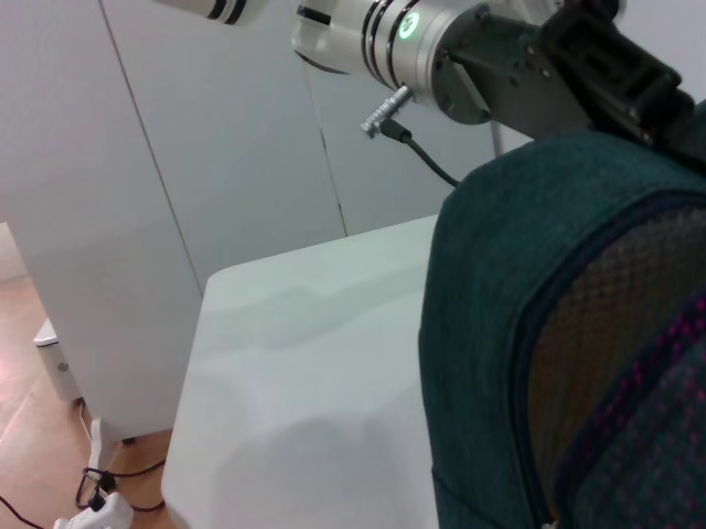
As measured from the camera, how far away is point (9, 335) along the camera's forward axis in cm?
308.5

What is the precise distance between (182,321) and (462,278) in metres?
1.558

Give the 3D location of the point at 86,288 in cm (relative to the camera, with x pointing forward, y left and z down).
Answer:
(163.9, 66.7, 5.0)

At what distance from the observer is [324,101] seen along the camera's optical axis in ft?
4.735

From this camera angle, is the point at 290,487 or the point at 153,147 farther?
the point at 153,147

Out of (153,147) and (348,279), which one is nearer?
(348,279)

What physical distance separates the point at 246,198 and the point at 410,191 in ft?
1.241

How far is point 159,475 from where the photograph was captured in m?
1.797

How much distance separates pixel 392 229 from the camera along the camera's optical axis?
2.526 feet

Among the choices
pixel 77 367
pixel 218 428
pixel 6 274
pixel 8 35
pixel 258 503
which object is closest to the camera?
pixel 258 503

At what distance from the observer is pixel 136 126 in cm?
146.4

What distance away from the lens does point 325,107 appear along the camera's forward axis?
4.750 ft

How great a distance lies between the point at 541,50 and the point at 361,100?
1.200 metres

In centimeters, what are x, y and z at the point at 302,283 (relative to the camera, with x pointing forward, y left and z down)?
(66.6, 5.8, 1.6)

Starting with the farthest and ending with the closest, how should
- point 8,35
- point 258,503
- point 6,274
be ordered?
1. point 6,274
2. point 8,35
3. point 258,503

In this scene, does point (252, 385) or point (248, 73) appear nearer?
point (252, 385)

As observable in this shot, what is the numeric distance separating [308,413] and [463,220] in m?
0.271

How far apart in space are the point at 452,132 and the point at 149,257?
77.0cm

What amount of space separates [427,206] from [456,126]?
0.632 ft

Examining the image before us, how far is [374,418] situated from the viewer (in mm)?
431

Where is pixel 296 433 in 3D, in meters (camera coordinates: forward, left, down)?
(0.430, 0.041, 0.107)

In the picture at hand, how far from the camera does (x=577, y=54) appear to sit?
10.58 inches

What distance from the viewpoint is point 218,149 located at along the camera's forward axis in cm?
148.4
